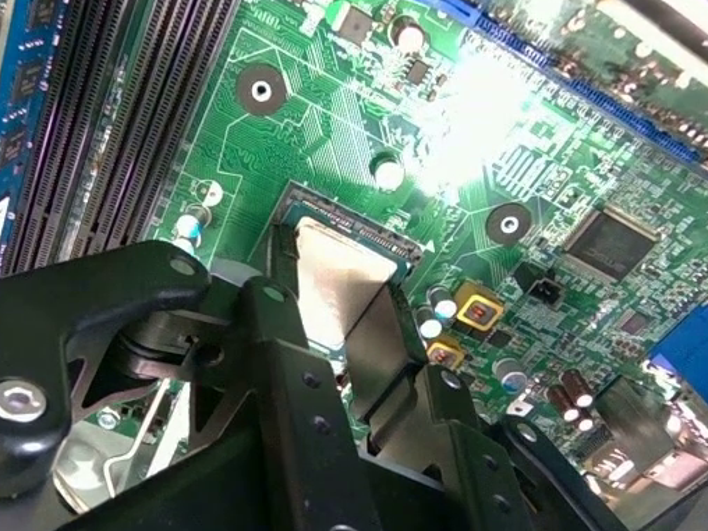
[request] how wide would u say the chip located at (608,244) is
Use millimetres.
[reply] 16
[request] how far away is the chip located at (608,244) from the camera in this shot
Use millimetres.
[reply] 153
